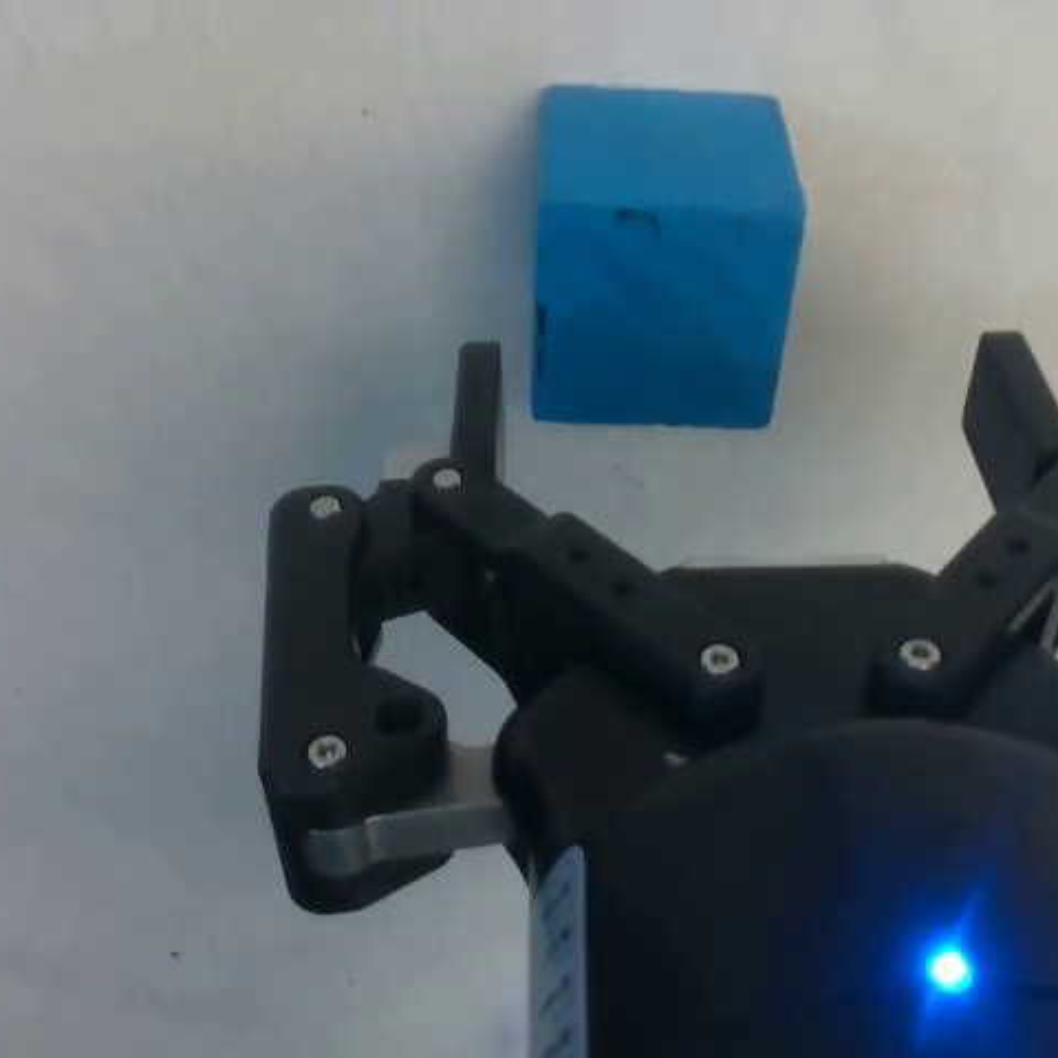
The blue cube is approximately 0.048 metres in width.
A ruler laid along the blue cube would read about 0.068 metres.
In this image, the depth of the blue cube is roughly 0.248 metres.
